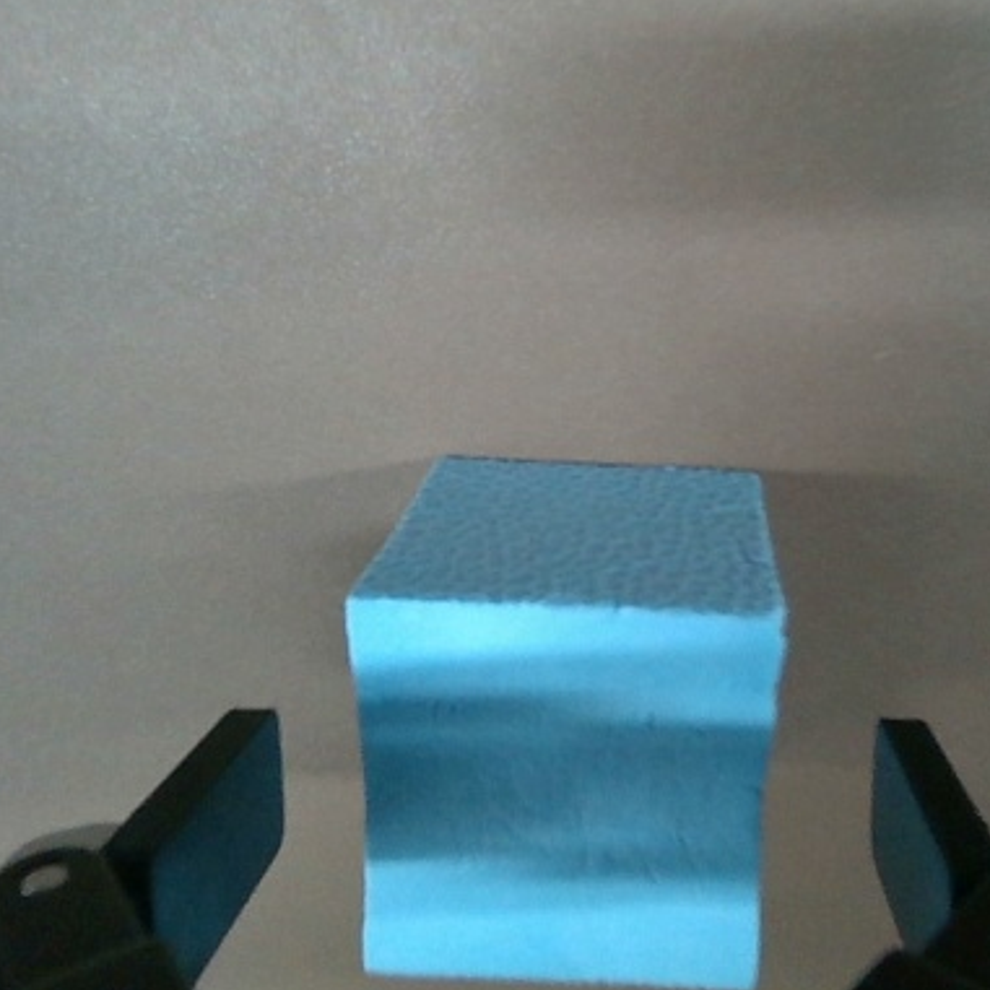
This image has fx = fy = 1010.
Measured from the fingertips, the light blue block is 37 millimetres away.
